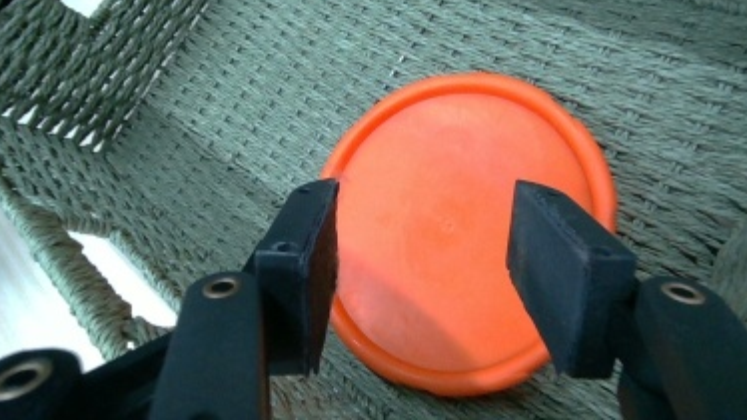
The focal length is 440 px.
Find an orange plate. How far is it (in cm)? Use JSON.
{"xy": [468, 133], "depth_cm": 21.4}
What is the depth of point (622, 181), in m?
0.20
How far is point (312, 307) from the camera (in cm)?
7.6
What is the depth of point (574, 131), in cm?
19.2
